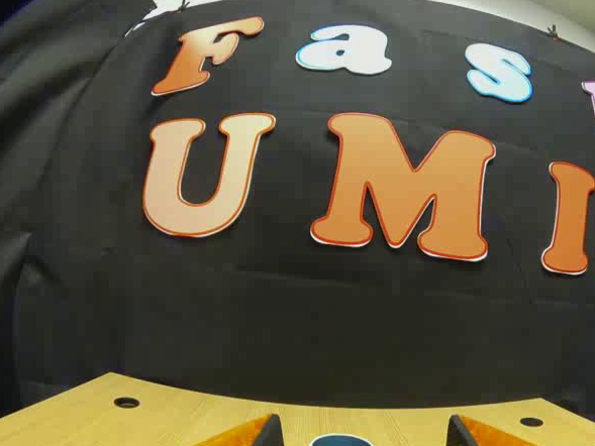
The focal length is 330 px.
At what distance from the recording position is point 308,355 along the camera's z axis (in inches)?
24.76

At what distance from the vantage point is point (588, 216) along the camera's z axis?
0.548 metres

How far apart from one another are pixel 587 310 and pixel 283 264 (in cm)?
77.3

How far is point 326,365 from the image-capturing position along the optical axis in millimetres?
621

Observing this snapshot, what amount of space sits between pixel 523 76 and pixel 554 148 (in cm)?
26.7

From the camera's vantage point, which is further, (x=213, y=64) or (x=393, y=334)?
(x=213, y=64)

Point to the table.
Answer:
(56, 444)

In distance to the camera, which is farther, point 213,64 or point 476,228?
point 213,64

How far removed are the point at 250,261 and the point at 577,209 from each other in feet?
2.576

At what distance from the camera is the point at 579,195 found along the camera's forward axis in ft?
1.812

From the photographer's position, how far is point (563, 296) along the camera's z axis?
1.799 feet

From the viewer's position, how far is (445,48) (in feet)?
2.266

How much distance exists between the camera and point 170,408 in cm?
54.1

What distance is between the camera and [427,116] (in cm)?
66.3

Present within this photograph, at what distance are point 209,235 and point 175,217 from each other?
10.7 cm

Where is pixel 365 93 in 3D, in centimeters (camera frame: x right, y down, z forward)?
(14.3, -35.8, 69.8)

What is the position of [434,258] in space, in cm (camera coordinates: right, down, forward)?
(28.1, 7.9, 60.9)
